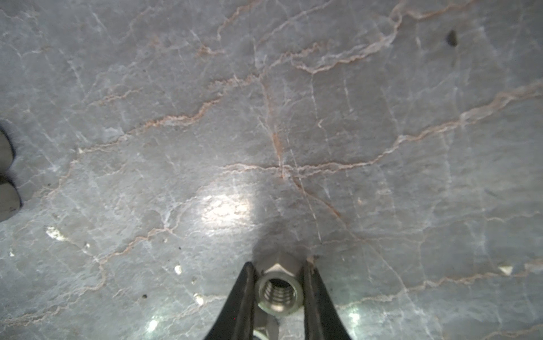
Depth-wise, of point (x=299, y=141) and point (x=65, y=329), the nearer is point (x=299, y=141).
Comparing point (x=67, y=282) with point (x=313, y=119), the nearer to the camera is point (x=313, y=119).
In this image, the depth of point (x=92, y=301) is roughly 119 millimeters.
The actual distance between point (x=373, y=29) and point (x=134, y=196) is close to 130 millimeters.
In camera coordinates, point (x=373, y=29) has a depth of 72 millimeters.
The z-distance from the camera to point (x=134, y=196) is 99 millimeters.
